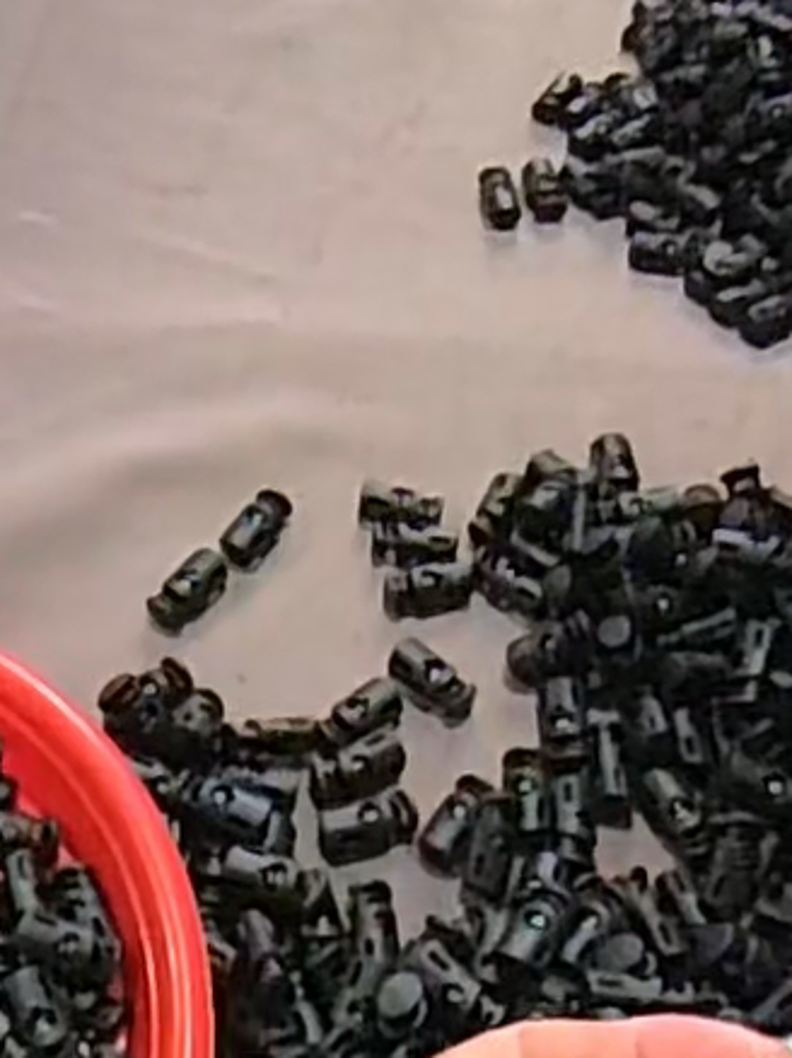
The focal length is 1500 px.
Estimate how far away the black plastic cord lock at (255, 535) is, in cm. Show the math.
Edges: (286, 495), (229, 562)
True span: about 2.8 cm
Span in the image = sqrt((286 - 229)^2 + (562 - 495)^2) = 88 px
Depth = focal length * true span / span in the image = 1500 * 2.8 / 88 = 47.7 cm
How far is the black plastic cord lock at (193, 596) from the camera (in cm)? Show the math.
Edges: (225, 555), (154, 627)
True span: about 3.1 cm
Span in the image = sqrt((225 - 154)^2 + (627 - 555)^2) = 101 px
Depth = focal length * true span / span in the image = 1500 * 3.1 / 101 = 46.0 cm
